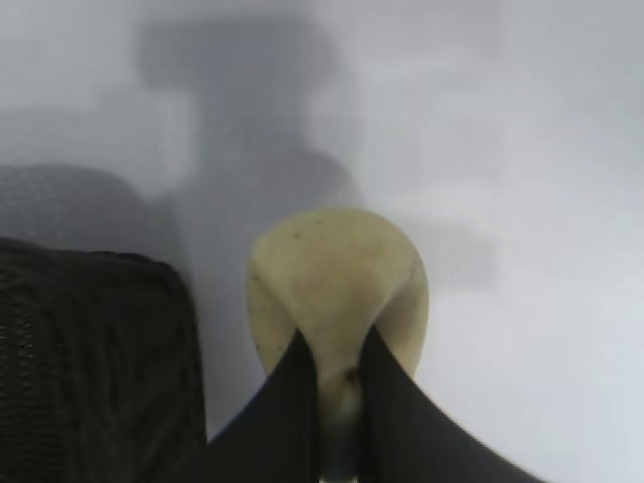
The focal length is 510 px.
[INFO] camera proximity the spot at pixel (242, 441) vs the spot at pixel (558, 139): The spot at pixel (242, 441)
[INFO] the spot at pixel (495, 388) depth value: 217mm
[INFO] farther target (the spot at pixel (556, 95), the spot at pixel (246, 422)): The spot at pixel (556, 95)
[INFO] the spot at pixel (495, 388) to the spot at pixel (445, 320) straight line: 34mm
[INFO] the spot at pixel (246, 422) ↔ the spot at pixel (403, 68) distance: 170mm
[INFO] range to the spot at pixel (403, 68): 213mm
[INFO] 3D dist the spot at pixel (556, 95) to the spot at pixel (242, 441): 183mm
